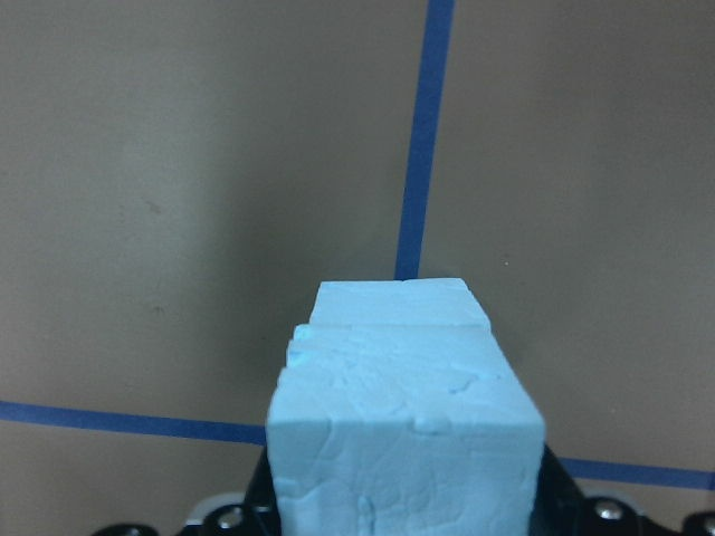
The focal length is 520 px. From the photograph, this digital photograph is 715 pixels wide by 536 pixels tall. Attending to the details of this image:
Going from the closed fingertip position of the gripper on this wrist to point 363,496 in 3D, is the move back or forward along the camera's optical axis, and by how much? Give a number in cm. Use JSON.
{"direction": "back", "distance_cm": 4.5}

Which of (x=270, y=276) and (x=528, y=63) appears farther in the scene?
(x=270, y=276)

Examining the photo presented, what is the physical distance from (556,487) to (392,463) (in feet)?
0.14

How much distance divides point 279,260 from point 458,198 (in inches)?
3.14

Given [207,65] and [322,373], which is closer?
[322,373]

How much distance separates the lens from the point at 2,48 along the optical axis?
0.667 feet

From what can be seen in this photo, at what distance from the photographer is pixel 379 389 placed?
0.12 metres

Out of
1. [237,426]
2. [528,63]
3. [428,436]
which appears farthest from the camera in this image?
[237,426]

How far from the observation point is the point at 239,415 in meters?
0.24

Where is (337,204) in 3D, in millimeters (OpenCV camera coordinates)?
(-9, -27, 216)

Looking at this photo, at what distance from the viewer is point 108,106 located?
0.21m

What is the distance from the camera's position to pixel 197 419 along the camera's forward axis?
24.3 centimetres

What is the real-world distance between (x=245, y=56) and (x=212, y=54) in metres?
0.01

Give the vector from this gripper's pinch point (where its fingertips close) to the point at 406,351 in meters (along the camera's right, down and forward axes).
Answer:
(0.000, -0.035, -0.015)

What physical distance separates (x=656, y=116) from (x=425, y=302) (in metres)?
0.12

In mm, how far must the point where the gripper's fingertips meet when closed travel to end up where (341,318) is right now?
47

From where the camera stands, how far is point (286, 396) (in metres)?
0.12

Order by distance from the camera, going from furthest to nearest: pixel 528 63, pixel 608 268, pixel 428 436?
pixel 608 268 > pixel 528 63 > pixel 428 436

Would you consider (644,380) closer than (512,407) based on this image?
No

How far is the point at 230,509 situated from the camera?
112 mm

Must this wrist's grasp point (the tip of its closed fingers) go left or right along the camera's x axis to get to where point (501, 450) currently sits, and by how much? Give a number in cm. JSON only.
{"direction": "right", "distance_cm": 1.8}

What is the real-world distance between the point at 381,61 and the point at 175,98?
0.08m

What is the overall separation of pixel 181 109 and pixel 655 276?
208 mm

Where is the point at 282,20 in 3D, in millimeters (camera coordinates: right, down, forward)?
(-30, -95, 198)

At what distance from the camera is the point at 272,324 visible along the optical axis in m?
0.23

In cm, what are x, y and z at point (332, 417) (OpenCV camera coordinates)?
(-0.6, 3.2, 11.4)

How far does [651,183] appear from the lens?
0.21m
